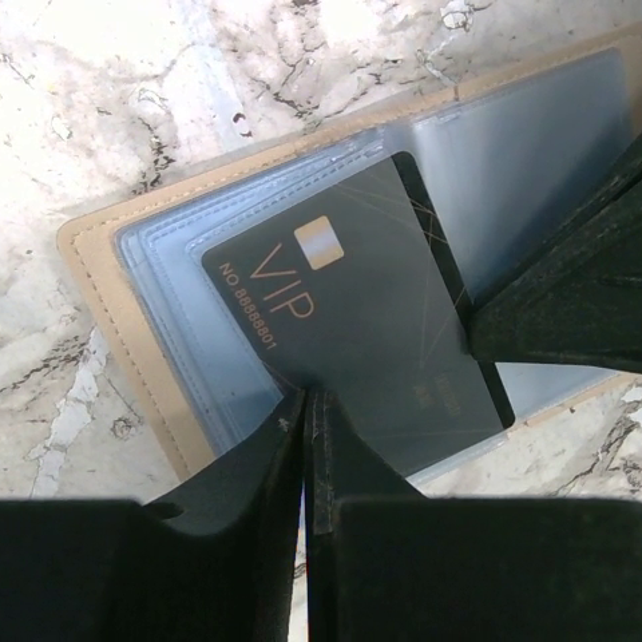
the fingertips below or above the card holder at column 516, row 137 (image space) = Below.
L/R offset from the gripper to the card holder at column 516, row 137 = Right 55 mm.
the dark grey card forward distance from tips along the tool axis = 20 mm.
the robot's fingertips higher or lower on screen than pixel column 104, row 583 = Higher.
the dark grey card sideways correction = Right 8 mm.
